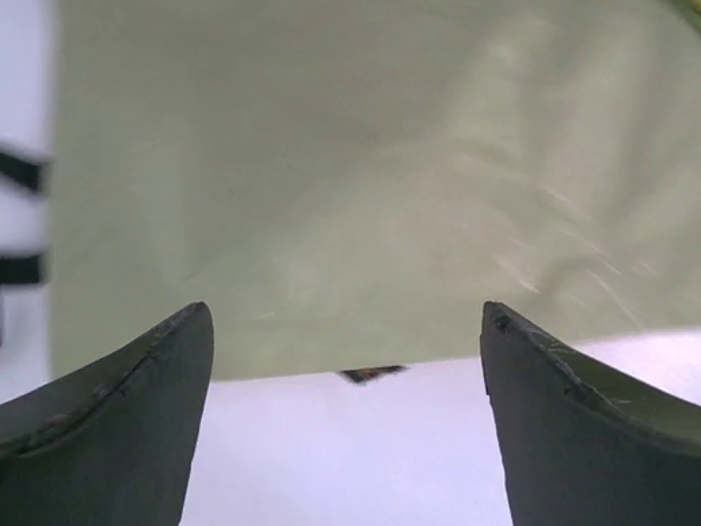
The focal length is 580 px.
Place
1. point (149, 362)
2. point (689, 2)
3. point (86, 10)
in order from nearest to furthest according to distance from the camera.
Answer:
point (149, 362), point (689, 2), point (86, 10)

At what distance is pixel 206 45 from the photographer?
1.039 feet

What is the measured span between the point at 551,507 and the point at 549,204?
0.736 feet

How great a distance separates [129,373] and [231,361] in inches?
9.40

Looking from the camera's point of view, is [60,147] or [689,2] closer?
[689,2]

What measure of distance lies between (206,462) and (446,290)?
7.32 inches

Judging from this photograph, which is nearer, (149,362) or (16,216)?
(149,362)

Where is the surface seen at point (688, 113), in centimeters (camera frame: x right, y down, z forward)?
(16.5, -7.3, 28.1)

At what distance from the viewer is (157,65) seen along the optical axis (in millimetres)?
322

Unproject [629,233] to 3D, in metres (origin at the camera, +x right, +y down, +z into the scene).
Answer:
(0.143, -0.015, 0.296)

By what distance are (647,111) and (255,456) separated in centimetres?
29.1

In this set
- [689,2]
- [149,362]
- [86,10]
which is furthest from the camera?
[86,10]

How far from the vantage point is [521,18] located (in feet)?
0.947

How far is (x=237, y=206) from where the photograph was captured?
0.320 m

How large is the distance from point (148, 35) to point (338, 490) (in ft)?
0.935

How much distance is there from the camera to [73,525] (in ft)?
0.251

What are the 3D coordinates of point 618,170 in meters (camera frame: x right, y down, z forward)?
(0.136, -0.047, 0.291)

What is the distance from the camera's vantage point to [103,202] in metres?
0.343

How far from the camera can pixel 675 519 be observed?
0.201ft

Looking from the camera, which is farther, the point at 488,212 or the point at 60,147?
the point at 60,147

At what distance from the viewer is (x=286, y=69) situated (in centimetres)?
31.3

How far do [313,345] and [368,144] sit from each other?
11.3 centimetres

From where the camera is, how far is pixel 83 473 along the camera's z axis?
0.259ft
